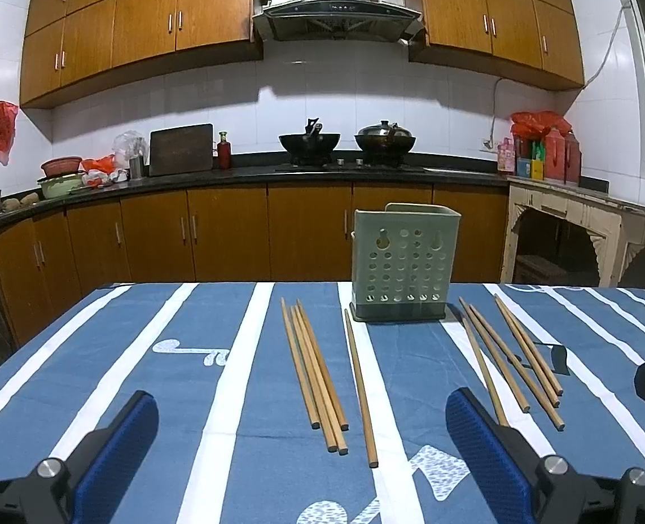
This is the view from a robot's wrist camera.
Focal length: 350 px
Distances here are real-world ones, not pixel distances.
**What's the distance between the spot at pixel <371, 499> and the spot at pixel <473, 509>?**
7.3 centimeters

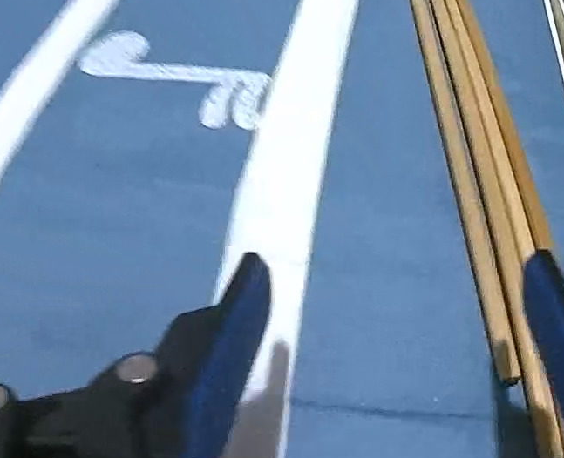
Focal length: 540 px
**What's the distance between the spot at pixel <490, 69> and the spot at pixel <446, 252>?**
9.6 centimeters

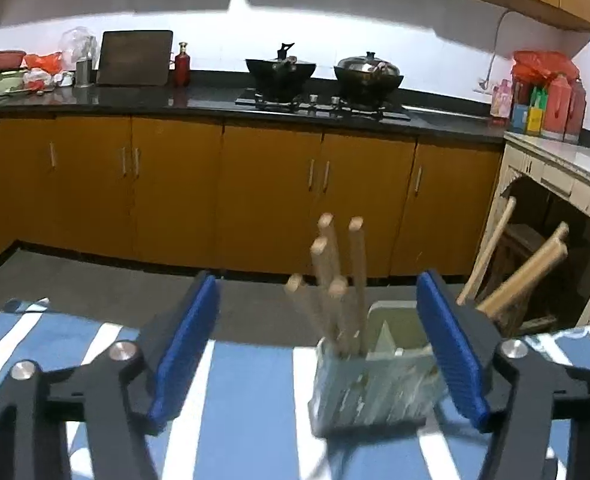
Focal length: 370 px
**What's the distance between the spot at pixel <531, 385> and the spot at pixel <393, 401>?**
29.1 centimeters

